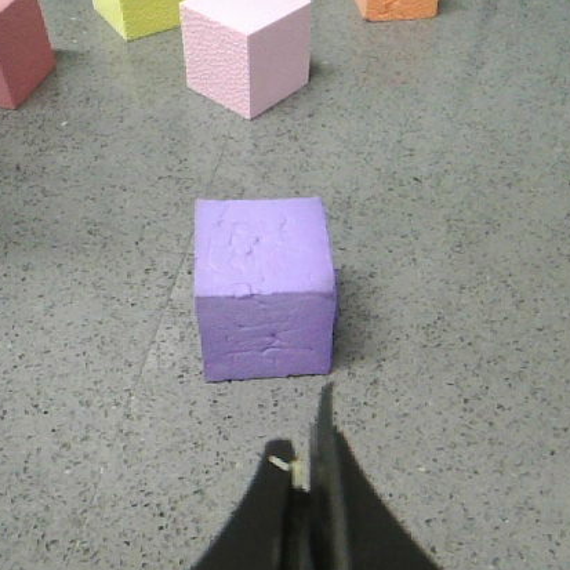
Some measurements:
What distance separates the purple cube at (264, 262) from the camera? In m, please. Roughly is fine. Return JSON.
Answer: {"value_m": 0.28}
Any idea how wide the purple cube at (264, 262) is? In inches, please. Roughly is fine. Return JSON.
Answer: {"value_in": 2}
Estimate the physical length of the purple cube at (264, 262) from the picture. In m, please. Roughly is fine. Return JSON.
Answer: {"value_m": 0.08}
